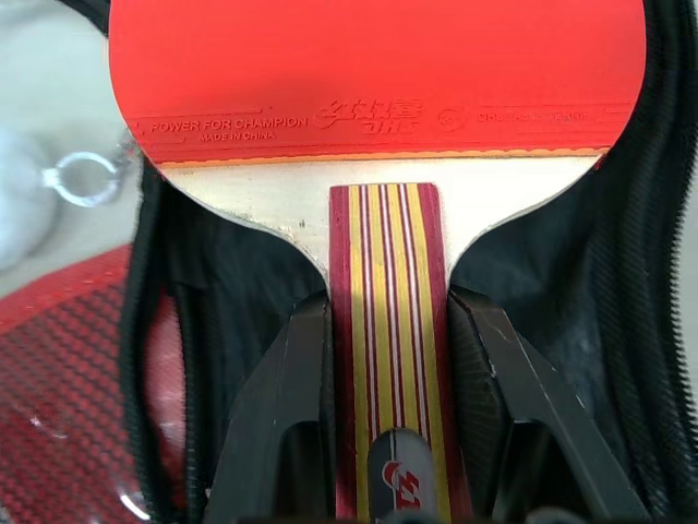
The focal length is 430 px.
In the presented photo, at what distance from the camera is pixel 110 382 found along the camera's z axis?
0.13 m

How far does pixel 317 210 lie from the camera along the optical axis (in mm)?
98

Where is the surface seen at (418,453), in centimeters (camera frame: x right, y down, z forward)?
(1.3, 3.3, 7.5)

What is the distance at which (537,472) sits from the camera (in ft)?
0.20

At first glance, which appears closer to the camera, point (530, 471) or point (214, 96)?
point (530, 471)

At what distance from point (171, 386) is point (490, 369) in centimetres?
9.7

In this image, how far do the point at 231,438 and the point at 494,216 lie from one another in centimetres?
7.1

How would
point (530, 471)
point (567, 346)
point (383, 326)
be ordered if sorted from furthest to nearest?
point (567, 346) → point (383, 326) → point (530, 471)

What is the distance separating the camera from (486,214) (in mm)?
98

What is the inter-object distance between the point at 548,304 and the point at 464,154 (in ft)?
0.17

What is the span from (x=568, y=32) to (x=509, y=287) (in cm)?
6.7

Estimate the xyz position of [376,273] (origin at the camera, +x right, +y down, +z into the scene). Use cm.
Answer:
(0.7, 0.2, 8.7)

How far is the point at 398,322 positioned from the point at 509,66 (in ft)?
0.23

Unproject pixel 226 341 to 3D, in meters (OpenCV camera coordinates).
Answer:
(-0.035, 0.024, 0.130)

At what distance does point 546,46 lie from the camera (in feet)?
0.34

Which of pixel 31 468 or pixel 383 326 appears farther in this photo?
pixel 31 468

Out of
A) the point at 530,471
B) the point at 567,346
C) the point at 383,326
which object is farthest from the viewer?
the point at 567,346

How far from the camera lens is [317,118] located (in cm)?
10.5

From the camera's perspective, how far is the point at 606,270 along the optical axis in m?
0.12

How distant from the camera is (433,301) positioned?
87 millimetres

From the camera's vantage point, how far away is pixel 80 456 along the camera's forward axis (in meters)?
0.13

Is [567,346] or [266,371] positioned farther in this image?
[567,346]
